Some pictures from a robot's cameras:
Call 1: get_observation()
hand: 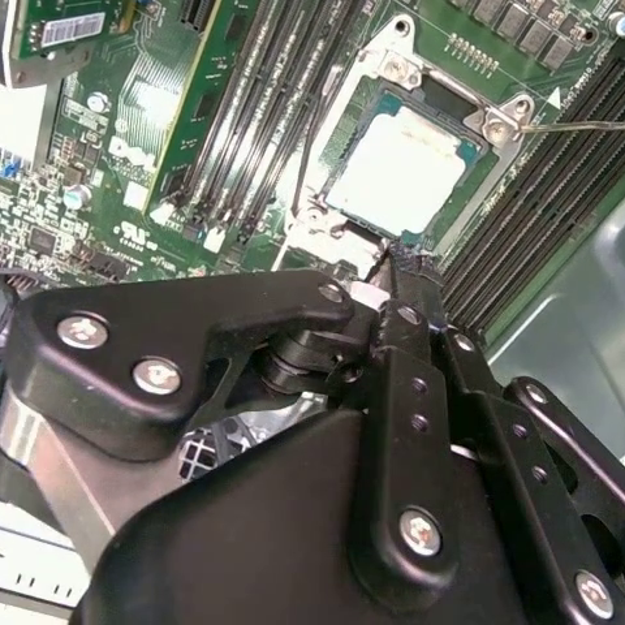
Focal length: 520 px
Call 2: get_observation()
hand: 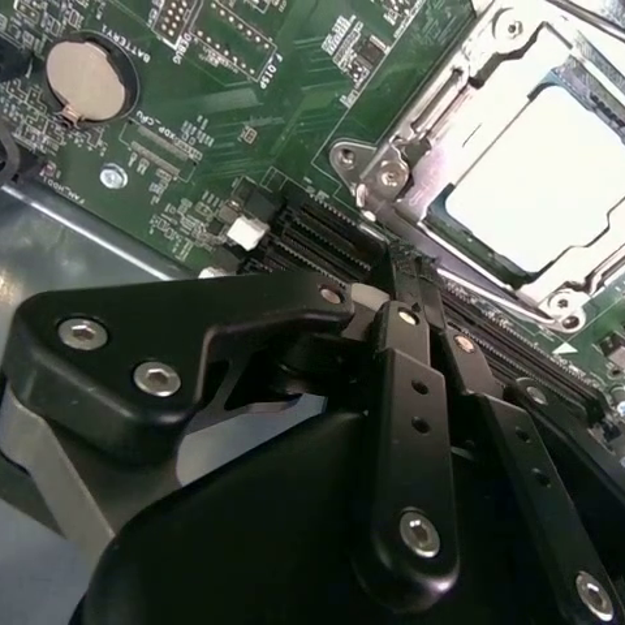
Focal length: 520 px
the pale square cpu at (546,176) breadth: 4.3 cm.
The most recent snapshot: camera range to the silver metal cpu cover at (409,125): 13.5 cm.
